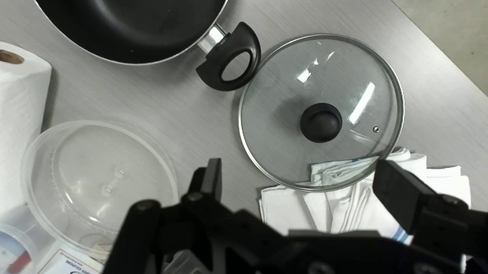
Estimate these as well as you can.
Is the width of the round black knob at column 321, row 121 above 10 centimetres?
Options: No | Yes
No

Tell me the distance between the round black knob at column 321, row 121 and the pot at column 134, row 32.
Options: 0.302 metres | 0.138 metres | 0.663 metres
0.302 metres

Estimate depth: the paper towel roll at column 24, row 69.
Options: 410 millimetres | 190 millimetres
410 millimetres

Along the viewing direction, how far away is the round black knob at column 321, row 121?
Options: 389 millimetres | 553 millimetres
389 millimetres

